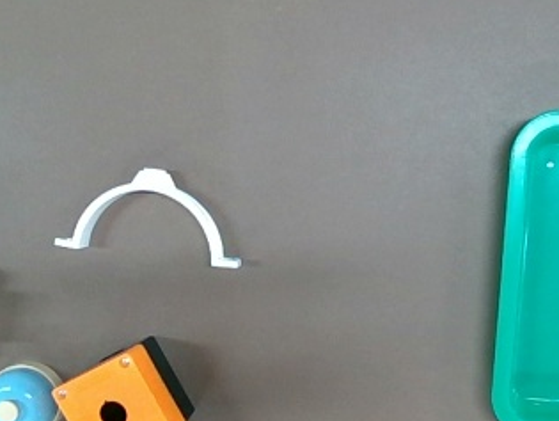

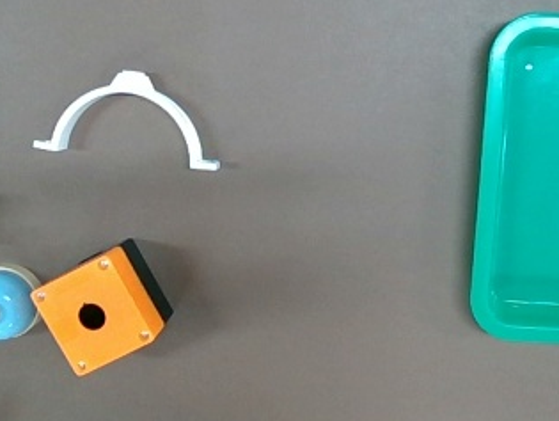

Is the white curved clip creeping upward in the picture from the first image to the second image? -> Yes
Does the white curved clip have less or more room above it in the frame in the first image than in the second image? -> More
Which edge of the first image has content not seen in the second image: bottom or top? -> Top
